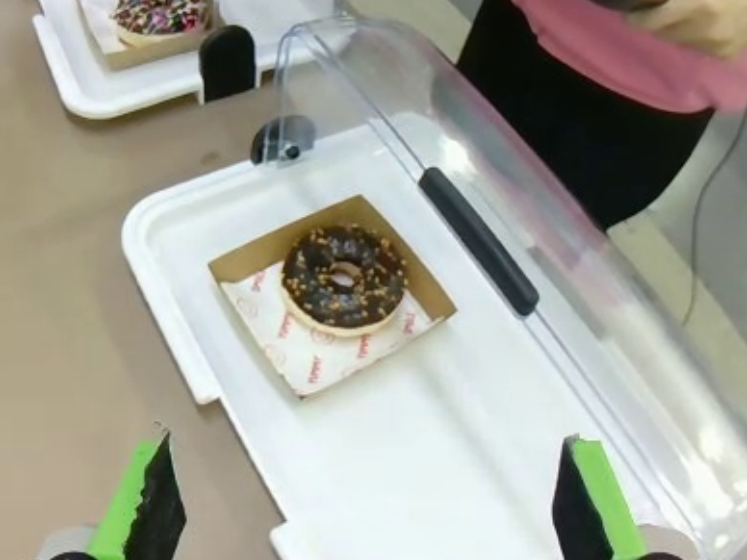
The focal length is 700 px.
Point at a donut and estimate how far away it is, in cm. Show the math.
Location: (341, 278)
Endpoints: (282, 280), (405, 280)
Apparent span = 405 - 282 = 123 px
Real span: about 9.3 cm
Distance from the camera = focal length * real span / apparent span = 700 * 9.3 / 123 = 52.9 cm
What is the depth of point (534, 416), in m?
0.506
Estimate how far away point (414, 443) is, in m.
0.480
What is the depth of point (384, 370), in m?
0.510
